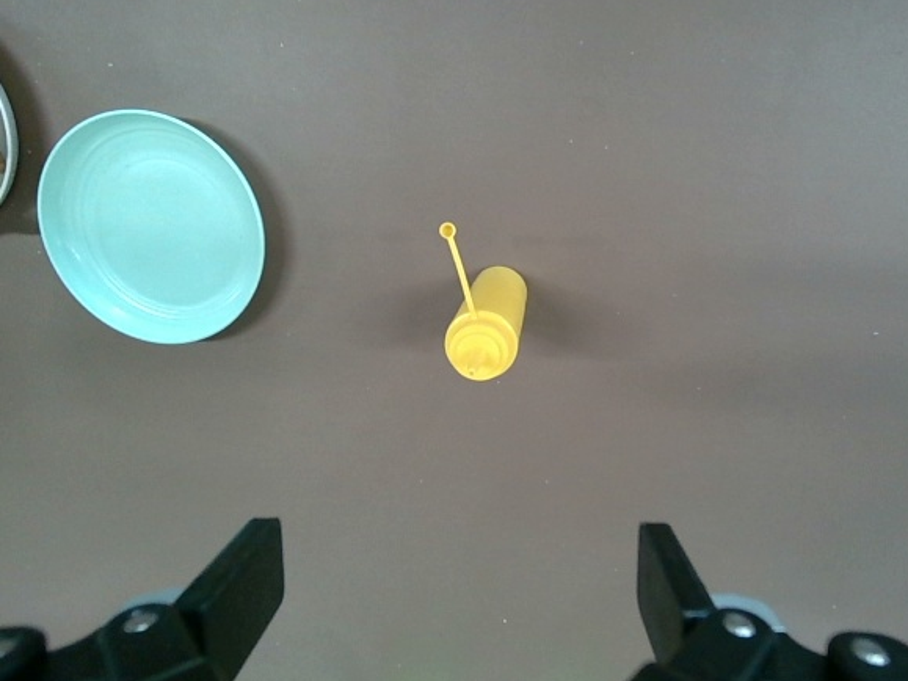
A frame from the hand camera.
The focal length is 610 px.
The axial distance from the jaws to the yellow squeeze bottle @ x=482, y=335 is 22 centimetres.
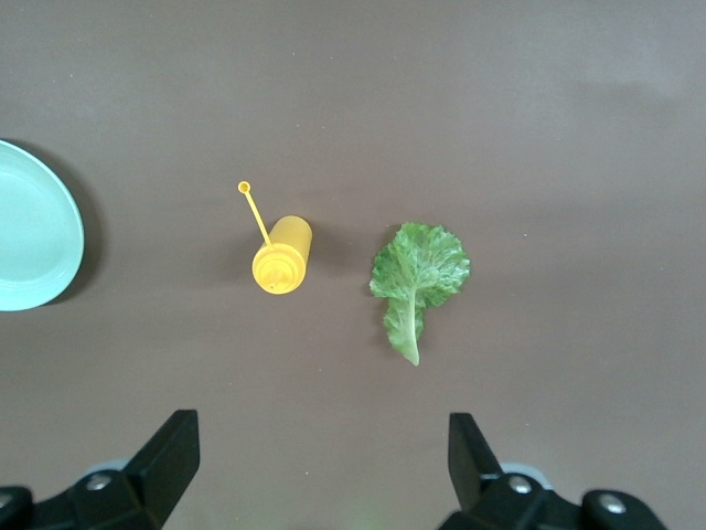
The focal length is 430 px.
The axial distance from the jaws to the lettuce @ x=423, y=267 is 35 centimetres.
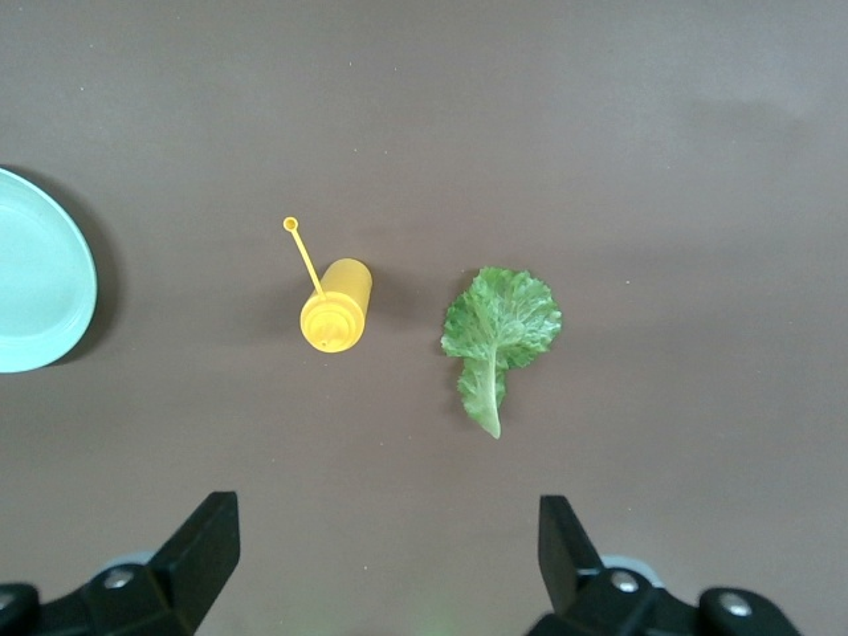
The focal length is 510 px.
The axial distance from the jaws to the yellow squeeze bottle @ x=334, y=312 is 21 centimetres.
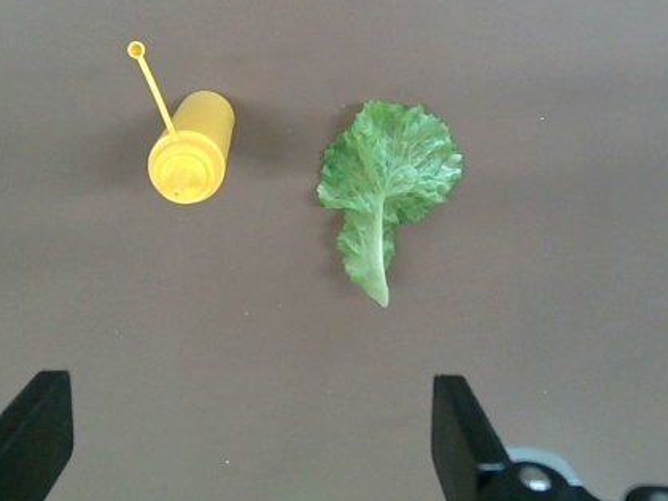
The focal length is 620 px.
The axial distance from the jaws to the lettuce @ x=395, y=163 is 35 centimetres.
